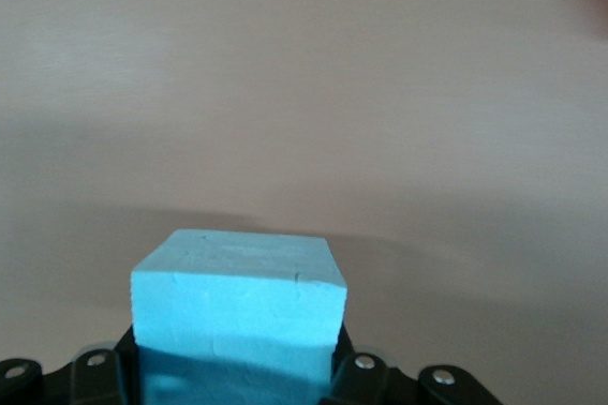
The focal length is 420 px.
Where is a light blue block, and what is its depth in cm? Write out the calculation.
Location: (237, 312)
Edge pixels: (134, 330), (339, 330)
Size in pixels = 339 - 134 = 205 px
True size ≈ 6.2 cm
Depth = focal length · true size / size in pixels = 420 · 6.2 / 205 = 12.7 cm
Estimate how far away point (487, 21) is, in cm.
21.7
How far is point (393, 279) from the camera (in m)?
0.233
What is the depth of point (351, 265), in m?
0.233
